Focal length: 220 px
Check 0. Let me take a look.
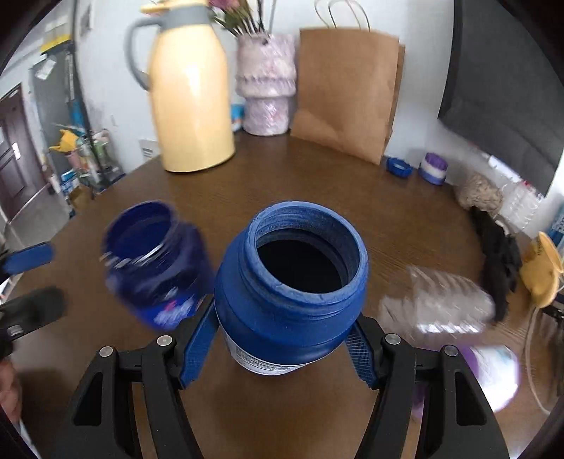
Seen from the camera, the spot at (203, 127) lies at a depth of 28.7cm.
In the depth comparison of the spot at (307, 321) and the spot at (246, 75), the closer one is the spot at (307, 321).
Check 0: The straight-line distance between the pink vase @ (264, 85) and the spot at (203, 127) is 16.9cm.
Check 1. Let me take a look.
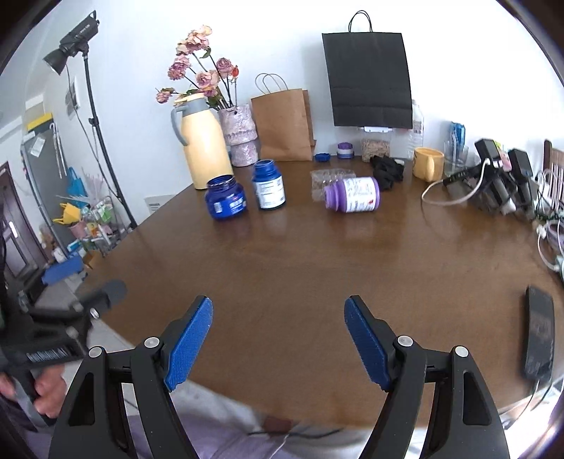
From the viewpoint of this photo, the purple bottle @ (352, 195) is 36.3cm away.
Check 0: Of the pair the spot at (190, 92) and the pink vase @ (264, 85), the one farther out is the pink vase @ (264, 85).
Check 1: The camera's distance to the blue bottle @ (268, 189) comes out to 43.0cm.
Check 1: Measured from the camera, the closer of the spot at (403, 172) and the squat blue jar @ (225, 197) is the squat blue jar @ (225, 197).
